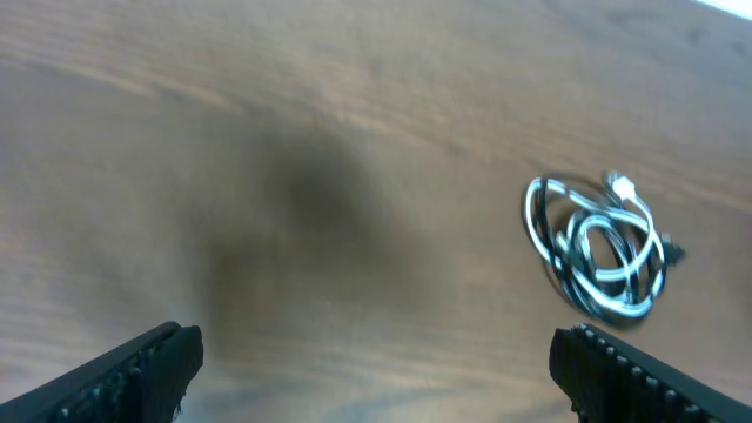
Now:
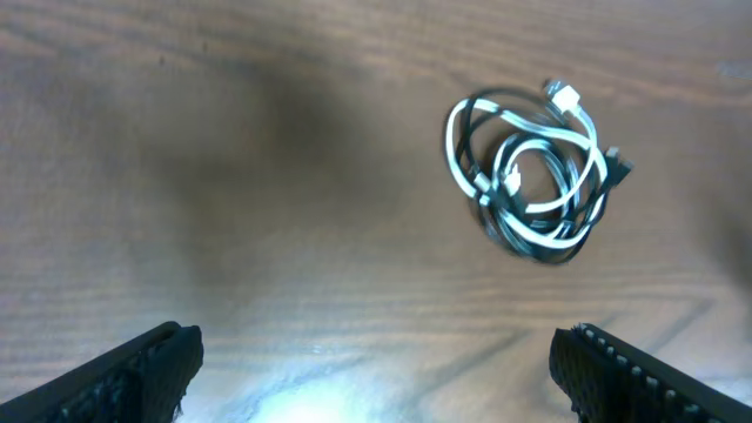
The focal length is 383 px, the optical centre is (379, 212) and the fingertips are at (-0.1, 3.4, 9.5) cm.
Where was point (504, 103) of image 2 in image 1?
[571, 186]
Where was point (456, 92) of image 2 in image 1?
[531, 173]
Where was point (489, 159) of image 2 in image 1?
[561, 229]
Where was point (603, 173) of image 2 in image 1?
[661, 253]
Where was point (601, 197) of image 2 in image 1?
[659, 274]
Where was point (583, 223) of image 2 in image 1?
[646, 294]
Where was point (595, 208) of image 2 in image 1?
[655, 283]
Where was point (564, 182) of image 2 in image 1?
[625, 257]
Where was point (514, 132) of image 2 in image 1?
[581, 209]
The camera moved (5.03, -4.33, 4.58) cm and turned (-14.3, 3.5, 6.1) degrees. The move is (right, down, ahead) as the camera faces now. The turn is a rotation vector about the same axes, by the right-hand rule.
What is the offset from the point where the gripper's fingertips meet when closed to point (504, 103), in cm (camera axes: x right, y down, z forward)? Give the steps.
Match in image 1: (571, 186)
Lens distortion: small
Corrected for the turn = (571, 186) rotated by (14.3, -3.5, -6.1) degrees = (543, 68)
Shift in x = 543 - 504 = 39 px
Pixels from centre = 543 - 379 = 164 px
Depth = (focal length * move right - pixels from centre * move ahead) / shift = (383 * 5.03 - 164 * 4.58) / 39 = (1926.49 - 751.12) / 39 = 1175.37 / 39 = 30.1 cm
Right of the camera = (x - centre x) * depth / focal length = (504 - 379) * 30.1 / 383 = 9.8 cm
Down from the camera = (y - centre y) * depth / focal length = (103 - 212) * 30.1 / 383 = -8.6 cm
Offset = (right, down, depth) - fingertips = (9.8, -8.6, 30.1) - (-0.1, 3.4, 9.5) = (9.9, -12.0, 20.6) cm
Between the fingers? no
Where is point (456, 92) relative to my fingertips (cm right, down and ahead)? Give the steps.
Match in image 1: (531, 173)
Lens distortion: small
Corrected for the turn = (531, 173) rotated by (14.3, -3.5, -6.1) degrees = (503, 58)
Shift in x = 503 - 456 = 47 px
Pixels from centre = 503 - 379 = 124 px
Depth = (focal length * move right - pixels from centre * move ahead) / shift = (383 * 5.03 - 124 * 4.58) / 47 = (1926.49 - 567.92) / 47 = 1358.57 / 47 = 28.9 cm
Right of the camera = (x - centre x) * depth / focal length = (456 - 379) * 28.9 / 383 = 5.8 cm
Down from the camera = (y - centre y) * depth / focal length = (92 - 212) * 28.9 / 383 = -9.1 cm
Offset = (right, down, depth) - fingertips = (5.8, -9.1, 28.9) - (-0.1, 3.4, 9.5) = (5.9, -12.5, 19.4) cm
Between the fingers? no
